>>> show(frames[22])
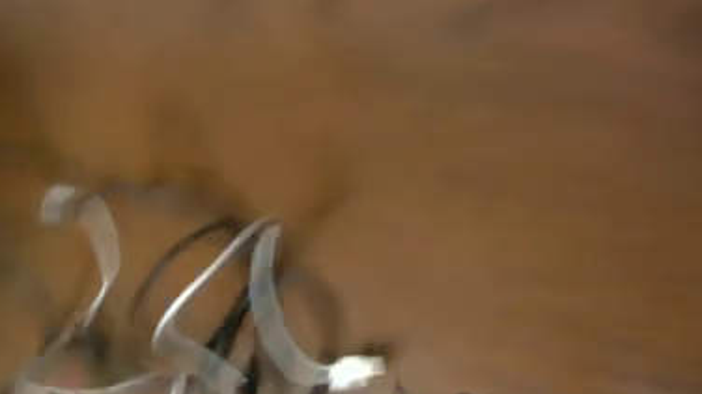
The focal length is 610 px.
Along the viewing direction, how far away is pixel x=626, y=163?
~38.6 cm.

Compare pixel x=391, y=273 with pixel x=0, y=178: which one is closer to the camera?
Pixel x=391, y=273.

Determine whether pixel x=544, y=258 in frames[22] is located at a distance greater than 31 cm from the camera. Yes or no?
Yes.

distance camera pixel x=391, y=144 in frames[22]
~42.6 cm.

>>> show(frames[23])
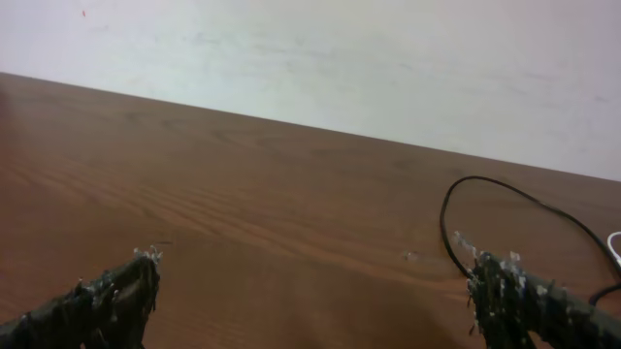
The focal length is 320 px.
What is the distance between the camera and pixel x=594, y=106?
~49.1 cm.

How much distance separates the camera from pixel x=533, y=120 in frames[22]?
~40.6 cm.

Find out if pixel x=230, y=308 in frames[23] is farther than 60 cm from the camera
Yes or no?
No.

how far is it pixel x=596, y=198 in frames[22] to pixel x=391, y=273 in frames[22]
~12.8 cm.

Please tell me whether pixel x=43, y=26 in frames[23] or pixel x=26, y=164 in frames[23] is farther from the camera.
Pixel x=43, y=26 in frames[23].

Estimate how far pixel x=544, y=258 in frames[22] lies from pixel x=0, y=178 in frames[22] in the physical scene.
~45.7 cm.

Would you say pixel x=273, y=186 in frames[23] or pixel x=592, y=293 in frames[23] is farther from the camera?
Pixel x=273, y=186 in frames[23].

